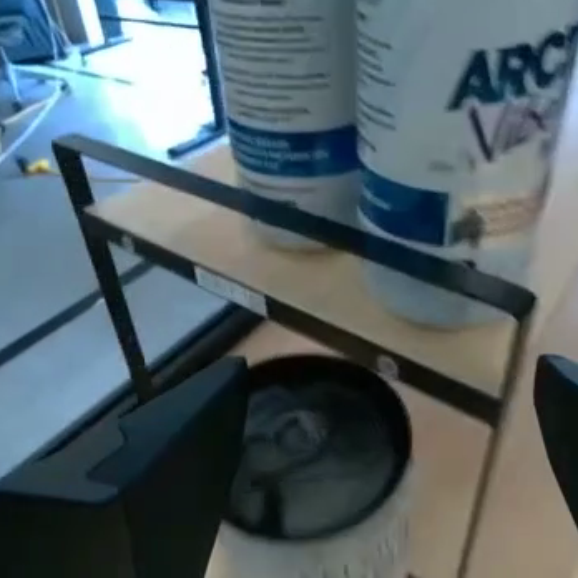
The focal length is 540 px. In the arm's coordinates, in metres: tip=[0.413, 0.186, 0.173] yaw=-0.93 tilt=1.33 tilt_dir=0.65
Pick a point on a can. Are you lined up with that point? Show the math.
Can: at (465, 44)
Spot straight below the gripper: below the image
Offset right in the image ≈ 0.021 m
Offset up in the image ≈ 0.053 m
Image right, in the arm's axes = (cos(yaw), sin(yaw)) = (cos(-0.93), sin(-0.93)) = (0.598, -0.802)
Image up, in the arm's axes = (-sin(yaw), cos(yaw)) = (0.802, 0.598)
Move = offset right × image right + offset up × image up = 0.021 × (0.598, -0.802) + 0.053 × (0.802, 0.598) = (0.055, 0.015) m
Target = tip + move = (0.413, 0.186) + (0.055, 0.015) = (0.468, 0.201) m
Length of the move = √(0.055² + 0.015²) = 0.057 m
Lined up (within 0.02 m)? 0.057 ≥ 0.02, so no
